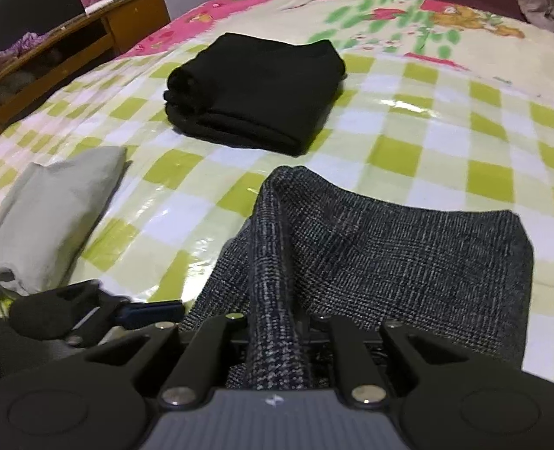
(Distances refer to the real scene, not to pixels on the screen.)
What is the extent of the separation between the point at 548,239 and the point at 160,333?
32.3 cm

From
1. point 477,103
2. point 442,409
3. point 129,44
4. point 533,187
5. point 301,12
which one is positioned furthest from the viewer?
point 129,44

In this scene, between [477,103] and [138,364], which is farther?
[477,103]

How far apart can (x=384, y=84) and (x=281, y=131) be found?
0.207 metres

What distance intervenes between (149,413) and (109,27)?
1624 mm

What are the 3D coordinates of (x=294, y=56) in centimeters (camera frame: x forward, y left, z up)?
(43.9, -2.7, 25.2)

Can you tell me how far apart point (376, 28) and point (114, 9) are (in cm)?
122.2

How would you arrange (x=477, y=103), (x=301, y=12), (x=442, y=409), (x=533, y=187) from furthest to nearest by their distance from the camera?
(x=301, y=12), (x=477, y=103), (x=533, y=187), (x=442, y=409)

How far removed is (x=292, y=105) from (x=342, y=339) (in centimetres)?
33.8

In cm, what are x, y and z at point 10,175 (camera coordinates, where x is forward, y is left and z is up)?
(48.1, 53.0, 10.0)

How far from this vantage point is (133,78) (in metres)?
0.629

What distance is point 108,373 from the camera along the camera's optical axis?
5.9 centimetres

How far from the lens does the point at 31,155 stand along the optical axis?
0.512m

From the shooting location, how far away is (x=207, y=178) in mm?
333

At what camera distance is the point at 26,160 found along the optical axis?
0.504m

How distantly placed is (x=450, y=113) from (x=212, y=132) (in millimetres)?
310

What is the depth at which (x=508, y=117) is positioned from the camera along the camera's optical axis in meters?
0.366

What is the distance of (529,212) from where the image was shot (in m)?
0.250

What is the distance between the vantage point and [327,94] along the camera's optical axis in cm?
40.6

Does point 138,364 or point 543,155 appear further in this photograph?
point 543,155

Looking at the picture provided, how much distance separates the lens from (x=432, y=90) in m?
0.408

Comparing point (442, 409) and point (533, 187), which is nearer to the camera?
point (442, 409)

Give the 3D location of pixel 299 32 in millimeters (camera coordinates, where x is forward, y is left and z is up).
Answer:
(646, -54, 438)
